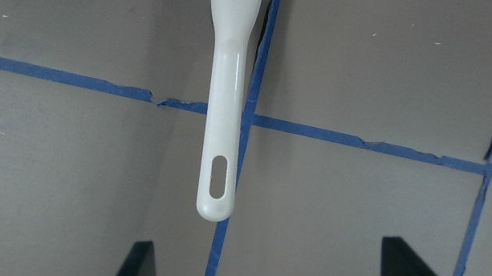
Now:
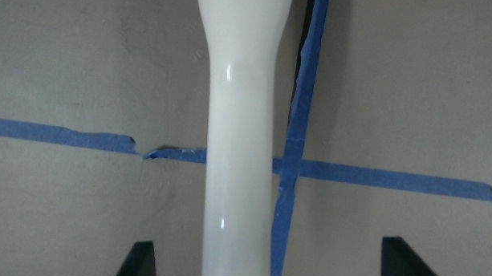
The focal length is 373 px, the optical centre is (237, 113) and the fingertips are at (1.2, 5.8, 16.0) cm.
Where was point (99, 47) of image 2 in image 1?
[138, 33]
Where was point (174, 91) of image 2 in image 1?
[181, 64]
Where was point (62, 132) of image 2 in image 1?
[104, 84]
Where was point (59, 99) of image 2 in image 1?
[106, 63]
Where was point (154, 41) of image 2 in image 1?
[172, 33]
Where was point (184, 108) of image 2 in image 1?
[186, 75]
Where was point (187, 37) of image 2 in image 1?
[193, 33]
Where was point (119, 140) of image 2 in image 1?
[142, 92]
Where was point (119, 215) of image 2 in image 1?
[134, 143]
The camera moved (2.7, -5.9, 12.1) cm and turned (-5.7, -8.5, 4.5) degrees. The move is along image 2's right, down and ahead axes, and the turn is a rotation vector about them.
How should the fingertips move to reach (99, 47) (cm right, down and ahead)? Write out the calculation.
Match in image 1: (138, 33)
Lens distortion: small
Without the rotation = (138, 33) rotated by (5.7, 8.5, -4.5) degrees = (186, 2)
Disparity in x = 186 − 99 = 87 px
Pixels from centre = 186 − 237 = -51 px
Depth = (focal length × move right − pixels from centre × move ahead) / disparity = (373 × 2.7 − (-51) × 12.1) / 87 = (1007.1 − (-617.1)) / 87 = 1624.2 / 87 = 18.7 cm
Right of the camera = (x − centre x) × depth / focal length = (99 − 237) × 18.7 / 373 = -6.9 cm
Down from the camera = (y − centre y) × depth / focal length = (47 − 113) × 18.7 / 373 = -3.3 cm
From the fingertips = (right, down, depth) − fingertips = (-6.9, -3.3, 18.7) − (1.2, 5.8, 16.0) = (-8.1, -9.1, 2.7) cm
Would closing now pinch that exact spot? no
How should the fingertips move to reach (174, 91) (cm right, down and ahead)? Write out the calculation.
Match in image 1: (181, 64)
Lens distortion: small
Without the rotation = (181, 64) rotated by (5.7, 8.5, -4.5) degrees = (231, 29)
Disparity in y = 29 − 91 = -62 px
Pixels from centre = 29 − 113 = -84 px
Depth = (focal length × move down − pixels from centre × move ahead) / disparity = (373 × (-5.9) − (-84) × 12.1) / (-62) = (-2200.7 − (-1016.4)) / (-62) = -1184.3 / (-62) = 19.1 cm
Right of the camera = (x − centre x) × depth / focal length = (174 − 237) × 19.1 / 373 = -3.2 cm
Down from the camera = (y − centre y) × depth / focal length = (91 − 113) × 19.1 / 373 = -1.1 cm
From the fingertips = (right, down, depth) − fingertips = (-3.2, -1.1, 19.1) − (1.2, 5.8, 16.0) = (-4.4, -6.9, 3.1) cm
Would closing now pinch that exact spot? no
